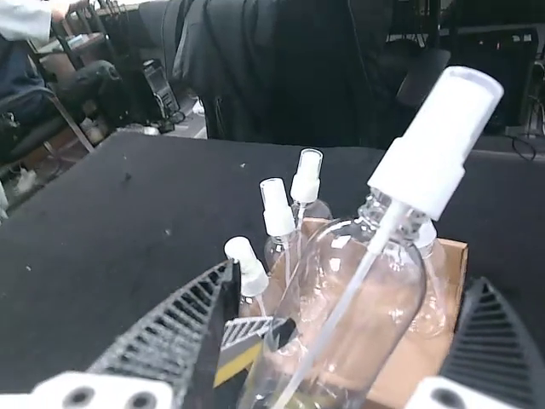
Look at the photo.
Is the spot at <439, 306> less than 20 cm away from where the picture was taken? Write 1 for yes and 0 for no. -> 0
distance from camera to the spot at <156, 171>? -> approximately 59.8 cm
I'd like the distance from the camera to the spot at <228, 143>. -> approximately 60.4 cm
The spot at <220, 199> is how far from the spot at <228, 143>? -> approximately 12.8 cm
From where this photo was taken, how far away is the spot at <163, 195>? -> approximately 54.9 cm
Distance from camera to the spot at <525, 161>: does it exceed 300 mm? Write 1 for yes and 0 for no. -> 1
